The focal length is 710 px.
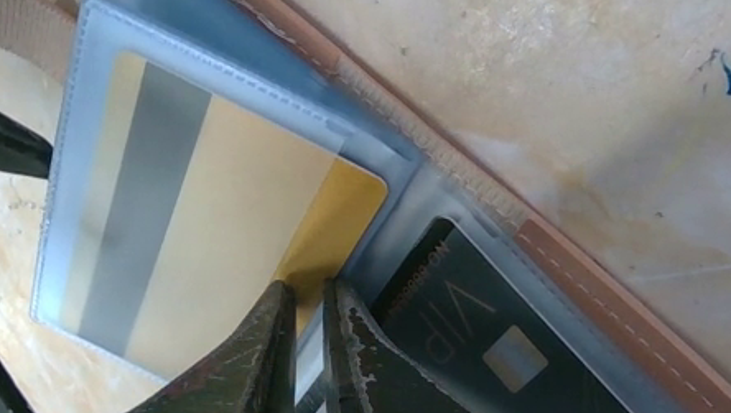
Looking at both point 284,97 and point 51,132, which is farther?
point 51,132

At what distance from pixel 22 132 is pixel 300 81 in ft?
0.203

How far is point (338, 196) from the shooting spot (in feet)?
0.433

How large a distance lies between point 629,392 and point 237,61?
8.6 cm

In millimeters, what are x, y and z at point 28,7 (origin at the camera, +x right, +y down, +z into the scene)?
(-80, -47, 164)

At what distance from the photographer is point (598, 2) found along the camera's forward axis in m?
0.102

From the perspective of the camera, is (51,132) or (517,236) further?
(51,132)

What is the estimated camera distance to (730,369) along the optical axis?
0.364 feet

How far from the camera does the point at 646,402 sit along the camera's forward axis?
4.47 inches

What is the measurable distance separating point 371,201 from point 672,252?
1.97 inches

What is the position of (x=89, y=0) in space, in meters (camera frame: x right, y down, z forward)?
(-0.051, -0.038, 0.127)

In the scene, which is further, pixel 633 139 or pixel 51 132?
pixel 51 132

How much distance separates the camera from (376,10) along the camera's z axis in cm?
12.3

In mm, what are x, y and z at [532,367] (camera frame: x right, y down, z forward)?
(28, 27, 121)

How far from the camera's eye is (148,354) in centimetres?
17.9

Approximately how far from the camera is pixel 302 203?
0.136 meters

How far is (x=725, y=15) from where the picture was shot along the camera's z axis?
0.094 meters

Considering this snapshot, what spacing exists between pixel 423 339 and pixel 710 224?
0.053m

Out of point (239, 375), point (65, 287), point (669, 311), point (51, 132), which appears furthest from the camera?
point (51, 132)

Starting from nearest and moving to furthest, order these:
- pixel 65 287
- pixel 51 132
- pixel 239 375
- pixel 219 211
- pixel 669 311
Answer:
pixel 239 375 → pixel 669 311 → pixel 219 211 → pixel 65 287 → pixel 51 132

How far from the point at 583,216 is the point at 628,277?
1.2 centimetres

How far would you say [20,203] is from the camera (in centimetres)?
22.2
